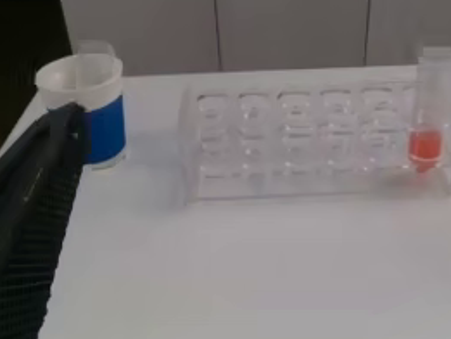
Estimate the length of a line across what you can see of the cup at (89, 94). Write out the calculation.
True size ≈ 9.9 cm
Opposite edges: (66, 58), (125, 147)
Apparent size = √((125 − 66)² + (147 − 58)²) = 107 px
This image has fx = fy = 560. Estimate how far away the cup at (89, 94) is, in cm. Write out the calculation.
Distance = focal length × true size / apparent size = 560 × 9.9 / 107 = 51.8 cm
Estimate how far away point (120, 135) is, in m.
0.534
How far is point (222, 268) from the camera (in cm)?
42.6
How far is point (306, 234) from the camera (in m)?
0.452
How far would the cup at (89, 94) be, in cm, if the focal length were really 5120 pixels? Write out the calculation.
Distance = focal length × true size / apparent size = 5120 × 9.9 / 107 = 473.7 cm
